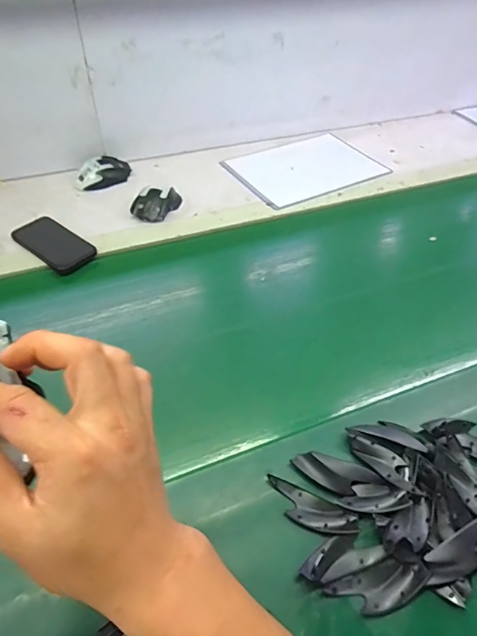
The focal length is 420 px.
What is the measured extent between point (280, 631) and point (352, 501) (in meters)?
0.208

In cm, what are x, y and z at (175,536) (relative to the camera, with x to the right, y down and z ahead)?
(-3.7, 13.0, 25.1)

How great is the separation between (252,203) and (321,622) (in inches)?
25.21

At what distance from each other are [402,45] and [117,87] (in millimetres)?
639

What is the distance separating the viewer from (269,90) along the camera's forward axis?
0.875 metres

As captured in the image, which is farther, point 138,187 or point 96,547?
point 138,187

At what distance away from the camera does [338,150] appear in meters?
0.924

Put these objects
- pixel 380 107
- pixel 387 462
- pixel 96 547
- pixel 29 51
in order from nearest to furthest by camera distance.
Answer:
1. pixel 96 547
2. pixel 387 462
3. pixel 29 51
4. pixel 380 107

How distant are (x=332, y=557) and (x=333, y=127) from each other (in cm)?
91.0

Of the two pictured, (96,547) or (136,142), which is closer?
(96,547)

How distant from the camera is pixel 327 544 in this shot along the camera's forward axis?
0.428 meters

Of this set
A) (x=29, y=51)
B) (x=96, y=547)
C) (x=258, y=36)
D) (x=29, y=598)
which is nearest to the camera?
(x=96, y=547)

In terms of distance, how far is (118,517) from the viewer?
8.60 inches

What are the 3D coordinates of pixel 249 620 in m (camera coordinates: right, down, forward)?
(0.007, 0.182, 0.254)

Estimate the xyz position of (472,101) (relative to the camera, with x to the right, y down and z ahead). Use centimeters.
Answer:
(59.8, -55.5, 108.3)

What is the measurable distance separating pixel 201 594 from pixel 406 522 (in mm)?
277

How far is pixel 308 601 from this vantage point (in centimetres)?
39.9

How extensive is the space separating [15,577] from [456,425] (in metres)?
0.499

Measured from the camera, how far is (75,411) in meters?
0.226

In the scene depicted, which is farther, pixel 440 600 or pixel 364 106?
pixel 364 106

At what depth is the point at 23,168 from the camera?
3.660 feet

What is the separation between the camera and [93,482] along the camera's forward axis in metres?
0.208

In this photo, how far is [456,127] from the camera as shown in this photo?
104.3 centimetres
